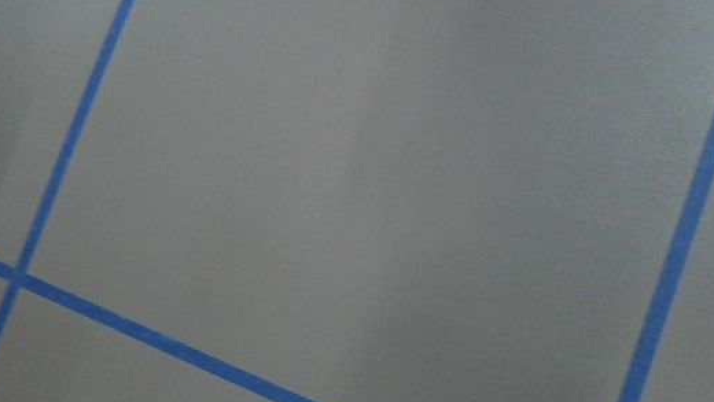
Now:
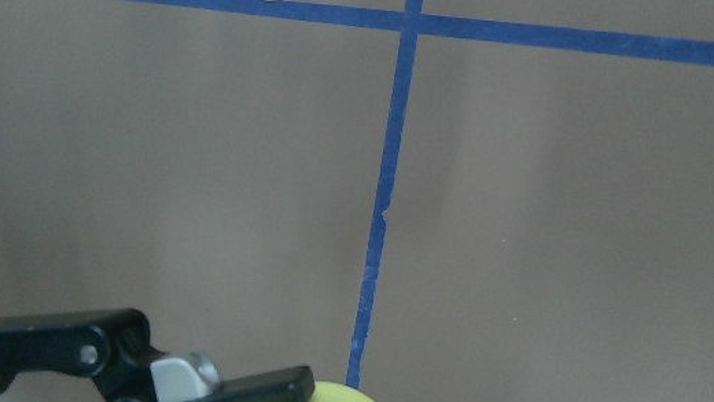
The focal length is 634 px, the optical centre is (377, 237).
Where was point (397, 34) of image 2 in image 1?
[5, 283]
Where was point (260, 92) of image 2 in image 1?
out of view
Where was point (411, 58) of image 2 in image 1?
[9, 303]
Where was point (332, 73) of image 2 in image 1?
out of view
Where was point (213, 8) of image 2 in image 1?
out of view
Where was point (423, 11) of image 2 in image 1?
[27, 271]
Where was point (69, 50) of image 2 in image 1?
out of view
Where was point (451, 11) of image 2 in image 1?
[44, 277]
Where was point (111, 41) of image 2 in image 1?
out of view
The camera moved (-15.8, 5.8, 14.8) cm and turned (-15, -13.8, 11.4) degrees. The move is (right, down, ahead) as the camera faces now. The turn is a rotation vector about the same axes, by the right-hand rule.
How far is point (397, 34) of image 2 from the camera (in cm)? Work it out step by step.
Match in image 1: (5, 283)
Lens distortion: small
With the camera's turn undone = (5, 283) rotated by (15, 13.8, -11.4) degrees = (186, 172)
Disparity in x = 186 - 397 = -211 px
Pixels from centre = 186 - 377 = -191 px
Depth = (focal length * move right - pixels from centre * move ahead) / disparity = (634 * (-15.8) - (-191) * 14.8) / (-211) = (-10017.2 - (-2826.8)) / (-211) = -7190.4 / (-211) = 34.1 cm
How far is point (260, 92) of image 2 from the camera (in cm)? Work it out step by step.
Match in image 1: out of view, so can't triangulate
Estimated depth ≈ 38.4 cm
